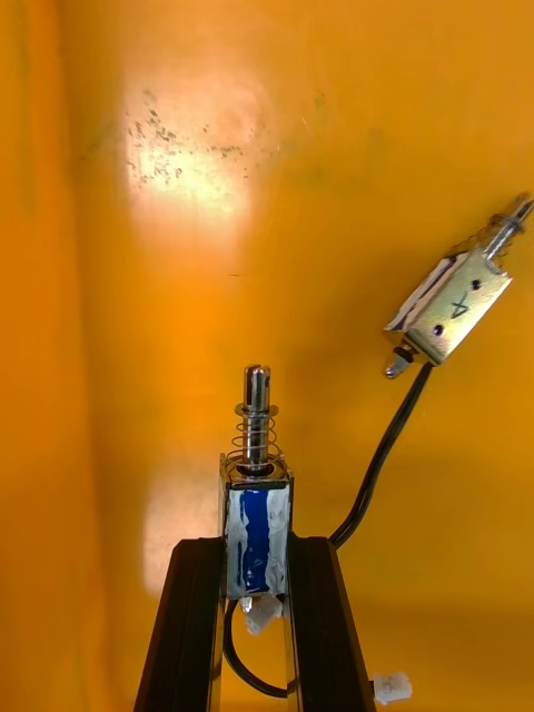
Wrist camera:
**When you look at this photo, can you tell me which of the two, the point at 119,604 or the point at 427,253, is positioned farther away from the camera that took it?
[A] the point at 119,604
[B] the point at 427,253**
A

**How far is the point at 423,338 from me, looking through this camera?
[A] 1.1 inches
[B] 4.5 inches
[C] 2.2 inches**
B

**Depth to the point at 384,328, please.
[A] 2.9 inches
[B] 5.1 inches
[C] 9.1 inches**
B

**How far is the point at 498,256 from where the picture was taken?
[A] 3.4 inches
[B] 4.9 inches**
B

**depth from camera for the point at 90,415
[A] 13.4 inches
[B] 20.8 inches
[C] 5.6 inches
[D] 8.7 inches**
C

